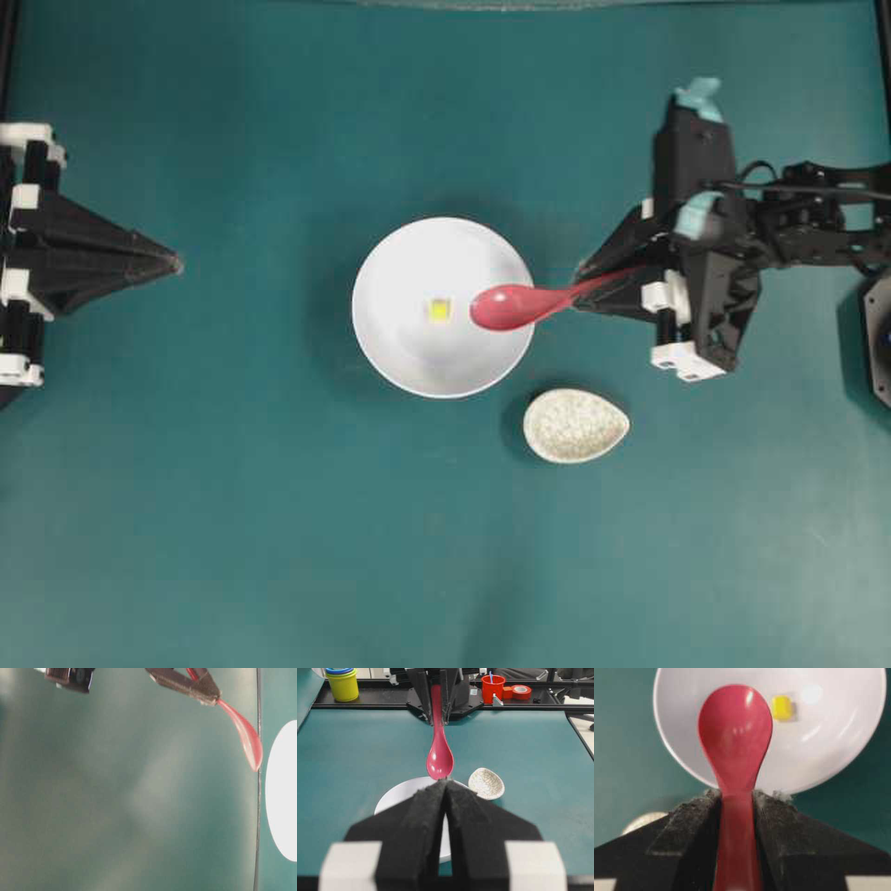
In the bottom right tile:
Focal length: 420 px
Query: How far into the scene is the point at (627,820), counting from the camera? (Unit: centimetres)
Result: about 33.9 cm
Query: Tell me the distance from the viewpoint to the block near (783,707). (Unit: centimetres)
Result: about 32.0 cm
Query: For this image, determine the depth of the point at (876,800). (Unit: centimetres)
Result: about 31.1 cm
